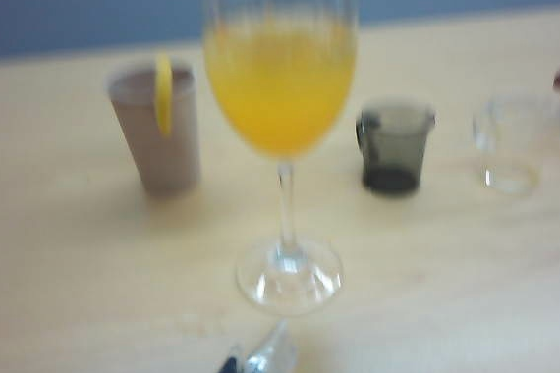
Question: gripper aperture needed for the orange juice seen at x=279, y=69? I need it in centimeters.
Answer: 6.7 centimeters

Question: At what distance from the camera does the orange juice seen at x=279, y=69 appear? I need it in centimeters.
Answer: 20.2 centimeters

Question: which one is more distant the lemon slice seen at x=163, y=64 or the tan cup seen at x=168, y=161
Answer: the tan cup

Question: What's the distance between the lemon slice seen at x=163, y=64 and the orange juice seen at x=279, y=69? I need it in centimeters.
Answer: 13.5 centimeters

